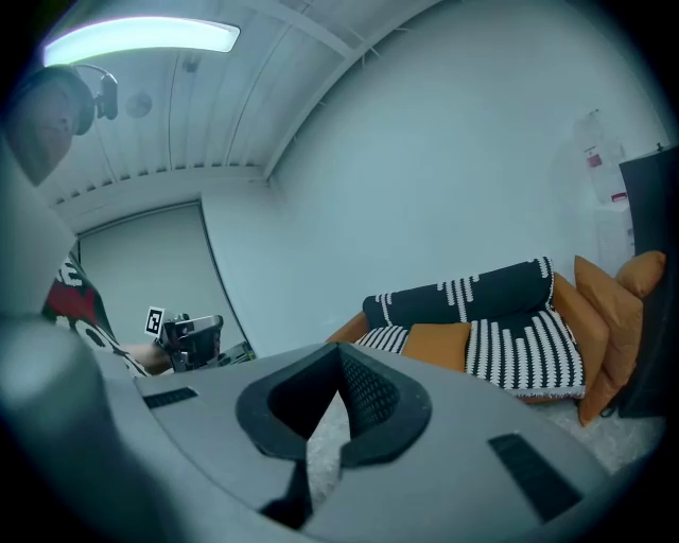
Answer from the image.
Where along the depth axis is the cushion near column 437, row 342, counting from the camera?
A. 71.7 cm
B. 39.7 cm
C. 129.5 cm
A
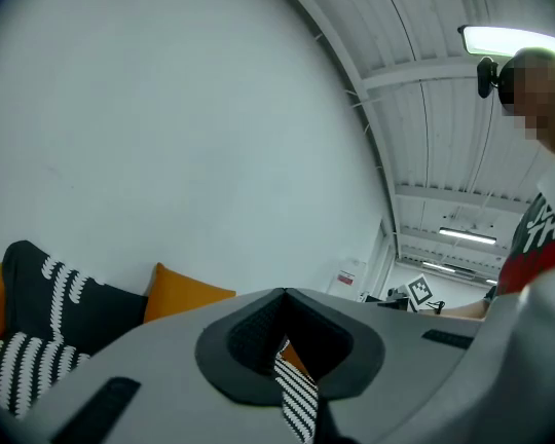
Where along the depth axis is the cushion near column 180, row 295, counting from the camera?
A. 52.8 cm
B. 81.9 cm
A
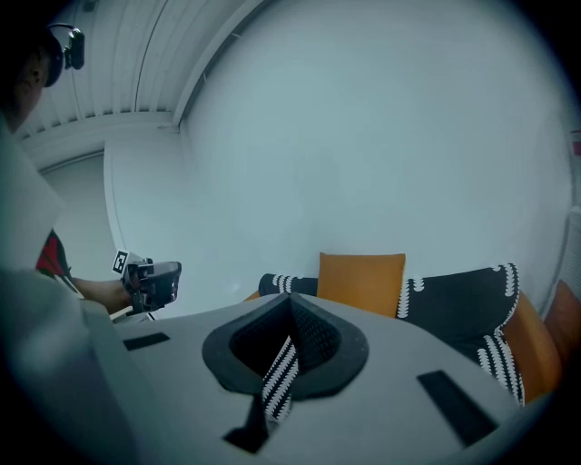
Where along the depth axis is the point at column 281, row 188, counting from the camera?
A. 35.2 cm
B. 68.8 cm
B
